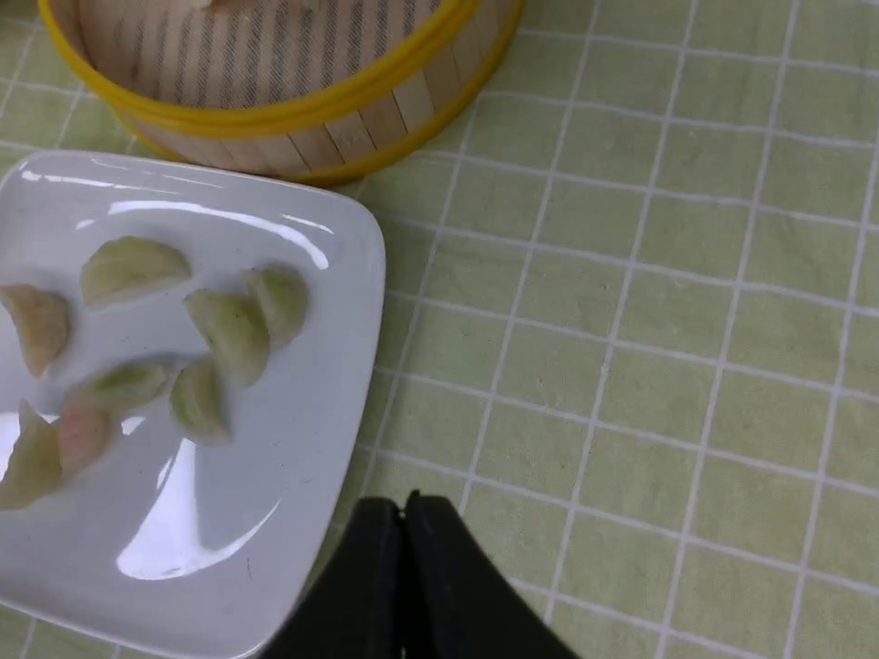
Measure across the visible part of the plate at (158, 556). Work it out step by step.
Real span ≈ 23.9 cm
Edges: (66, 626), (218, 171)
Span in the image = √((218 − 66)² + (626 − 171)²) = 480 px
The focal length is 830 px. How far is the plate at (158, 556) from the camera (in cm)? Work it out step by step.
Distance = focal length × real span / span in the image = 830 × 23.9 / 480 = 41.3 cm
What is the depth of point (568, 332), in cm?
39.8
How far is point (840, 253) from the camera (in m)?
0.381
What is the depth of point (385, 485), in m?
0.398
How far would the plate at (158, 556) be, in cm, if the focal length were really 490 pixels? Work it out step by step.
Distance = focal length × real span / span in the image = 490 × 23.9 / 480 = 24.4 cm
